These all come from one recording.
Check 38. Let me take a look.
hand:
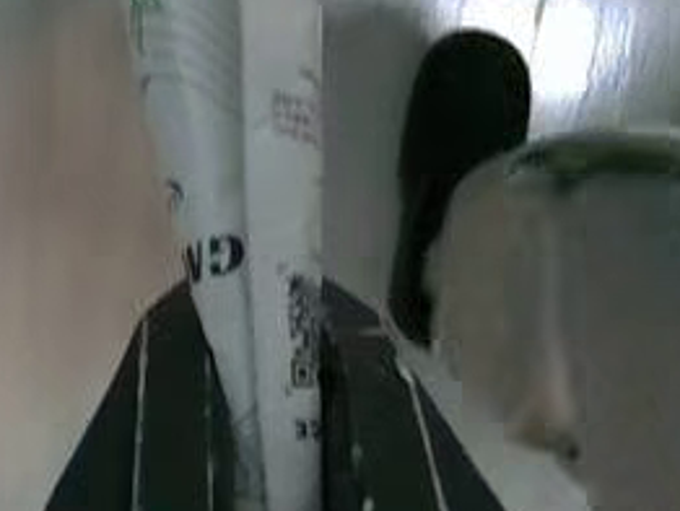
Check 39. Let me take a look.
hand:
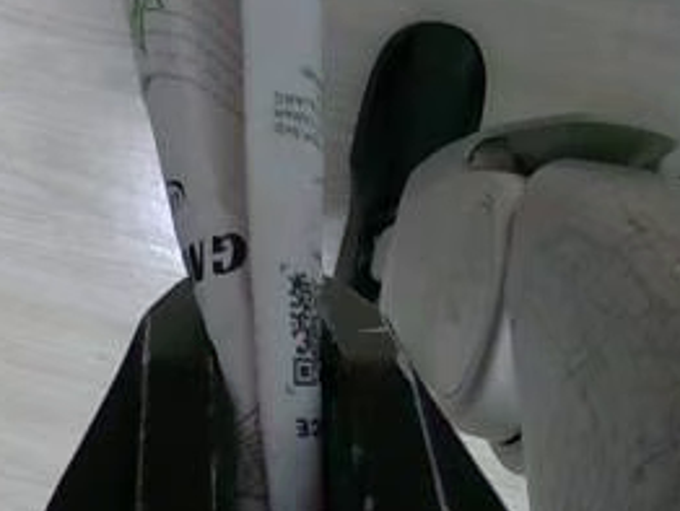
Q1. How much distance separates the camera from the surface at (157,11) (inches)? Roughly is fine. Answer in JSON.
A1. {"estimate_in": 4}

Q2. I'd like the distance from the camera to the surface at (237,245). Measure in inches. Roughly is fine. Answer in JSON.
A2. {"estimate_in": 3}

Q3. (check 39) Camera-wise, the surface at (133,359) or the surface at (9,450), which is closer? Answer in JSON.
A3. {"estimate": "surface at (133,359)"}

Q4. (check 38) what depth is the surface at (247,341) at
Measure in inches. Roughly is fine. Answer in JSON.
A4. {"estimate_in": 3}

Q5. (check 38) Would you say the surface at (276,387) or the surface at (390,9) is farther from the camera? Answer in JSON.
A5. {"estimate": "surface at (390,9)"}

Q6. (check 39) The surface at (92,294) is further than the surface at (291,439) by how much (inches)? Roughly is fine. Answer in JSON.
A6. {"estimate_in": 24}

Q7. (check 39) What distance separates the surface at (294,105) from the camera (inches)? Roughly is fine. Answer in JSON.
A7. {"estimate_in": 3}

